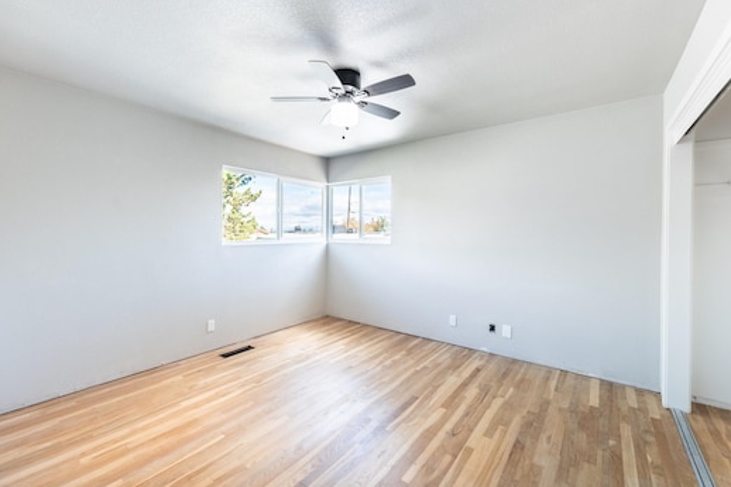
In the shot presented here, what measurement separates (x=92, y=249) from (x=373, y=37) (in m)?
2.85

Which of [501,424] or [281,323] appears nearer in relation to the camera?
[501,424]

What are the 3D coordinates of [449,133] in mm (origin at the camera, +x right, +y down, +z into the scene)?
(980, -1323, 3966)

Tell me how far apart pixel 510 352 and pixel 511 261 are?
0.97m

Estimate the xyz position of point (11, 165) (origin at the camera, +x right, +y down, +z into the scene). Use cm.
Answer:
(-265, -58, 232)

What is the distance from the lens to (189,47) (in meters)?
2.05

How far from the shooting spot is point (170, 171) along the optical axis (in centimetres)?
326

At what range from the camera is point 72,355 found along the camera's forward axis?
267cm

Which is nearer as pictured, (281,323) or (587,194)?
(587,194)

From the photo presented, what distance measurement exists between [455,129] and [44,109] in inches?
150

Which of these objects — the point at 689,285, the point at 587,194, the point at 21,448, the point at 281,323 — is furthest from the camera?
the point at 281,323

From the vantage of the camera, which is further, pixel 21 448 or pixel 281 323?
pixel 281 323

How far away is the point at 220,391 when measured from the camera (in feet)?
9.18

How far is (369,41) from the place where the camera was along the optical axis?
79.1 inches

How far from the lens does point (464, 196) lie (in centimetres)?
394

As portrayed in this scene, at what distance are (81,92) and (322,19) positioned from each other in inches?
91.2

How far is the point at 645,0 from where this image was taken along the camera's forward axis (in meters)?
1.73

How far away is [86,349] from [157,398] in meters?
0.79

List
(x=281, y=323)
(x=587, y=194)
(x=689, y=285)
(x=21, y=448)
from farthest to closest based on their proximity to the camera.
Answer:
(x=281, y=323)
(x=587, y=194)
(x=689, y=285)
(x=21, y=448)

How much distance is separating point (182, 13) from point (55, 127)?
67.4 inches

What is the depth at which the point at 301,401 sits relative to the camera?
2694mm

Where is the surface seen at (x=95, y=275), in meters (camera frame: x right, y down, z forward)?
(-2.37, 0.28, 2.79)

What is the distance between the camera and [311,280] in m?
4.99
